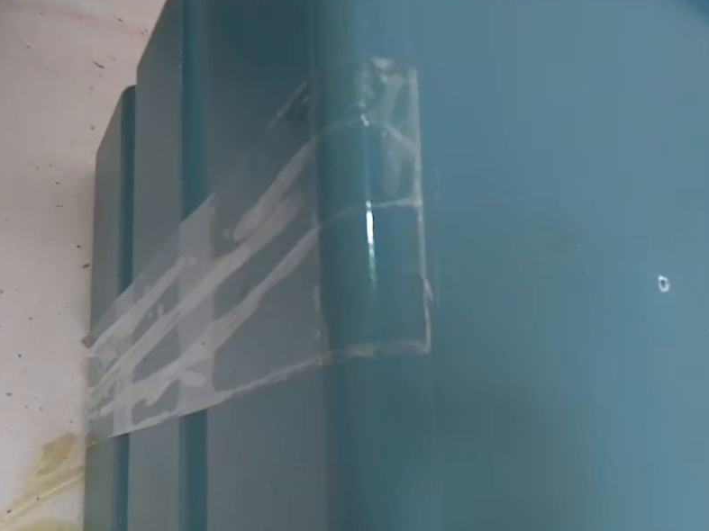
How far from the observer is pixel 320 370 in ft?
0.312

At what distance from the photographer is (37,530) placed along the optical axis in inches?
10.23

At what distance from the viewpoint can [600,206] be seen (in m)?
0.135

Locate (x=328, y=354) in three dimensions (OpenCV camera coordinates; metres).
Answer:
(-0.003, 0.013, 0.094)

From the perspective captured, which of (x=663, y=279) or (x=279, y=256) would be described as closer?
(x=279, y=256)

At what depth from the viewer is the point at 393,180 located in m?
0.100

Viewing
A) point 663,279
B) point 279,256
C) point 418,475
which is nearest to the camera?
point 418,475

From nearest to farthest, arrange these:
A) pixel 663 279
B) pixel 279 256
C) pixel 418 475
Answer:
pixel 418 475
pixel 279 256
pixel 663 279

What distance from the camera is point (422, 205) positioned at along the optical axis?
103 mm

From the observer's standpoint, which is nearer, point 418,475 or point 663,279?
point 418,475

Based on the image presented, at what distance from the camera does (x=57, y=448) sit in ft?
0.894

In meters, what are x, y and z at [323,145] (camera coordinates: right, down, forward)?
(-0.004, -0.017, 0.102)

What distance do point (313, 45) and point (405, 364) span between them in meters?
0.052

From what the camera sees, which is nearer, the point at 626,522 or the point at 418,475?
the point at 418,475

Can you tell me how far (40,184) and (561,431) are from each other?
0.853ft

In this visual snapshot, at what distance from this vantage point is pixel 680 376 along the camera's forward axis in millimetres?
139

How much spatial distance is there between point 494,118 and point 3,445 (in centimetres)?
23.7

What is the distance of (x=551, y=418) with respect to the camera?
0.111 meters

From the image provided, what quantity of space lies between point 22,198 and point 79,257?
3.1 centimetres

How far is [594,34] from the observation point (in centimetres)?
14.9

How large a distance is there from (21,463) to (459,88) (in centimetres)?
23.6

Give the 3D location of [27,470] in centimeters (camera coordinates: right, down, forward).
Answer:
(-12.8, 7.9, 26.4)
